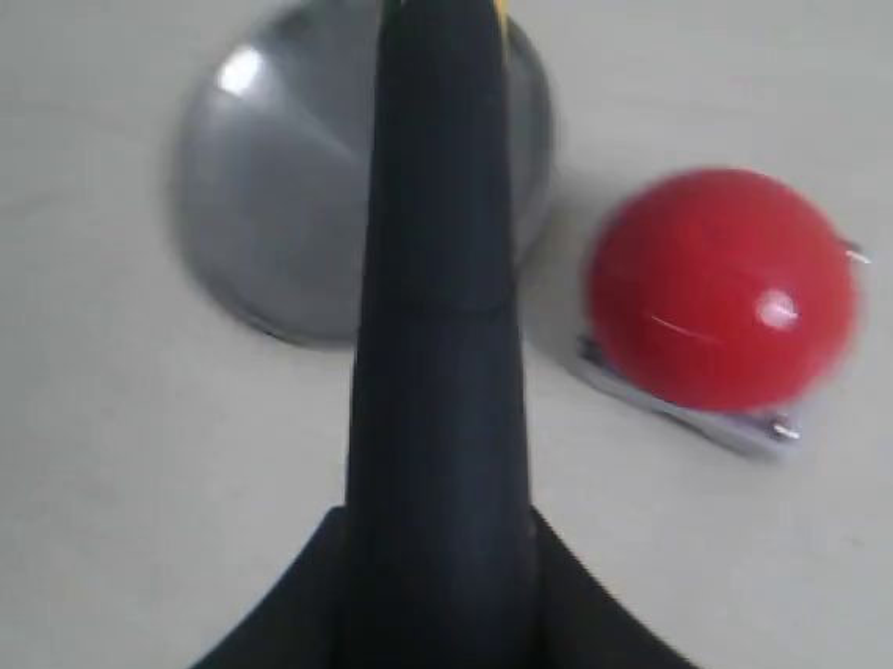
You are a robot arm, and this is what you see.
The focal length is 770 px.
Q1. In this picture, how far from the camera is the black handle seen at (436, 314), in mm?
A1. That's 91 millimeters.

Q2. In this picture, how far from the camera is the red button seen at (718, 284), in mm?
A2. That's 253 millimeters.

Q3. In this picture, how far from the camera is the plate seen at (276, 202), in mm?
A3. That's 410 millimeters.

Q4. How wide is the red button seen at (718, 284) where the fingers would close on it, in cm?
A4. 9.1 centimeters or so.

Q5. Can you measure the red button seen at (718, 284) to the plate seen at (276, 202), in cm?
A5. Approximately 24.1 centimeters.

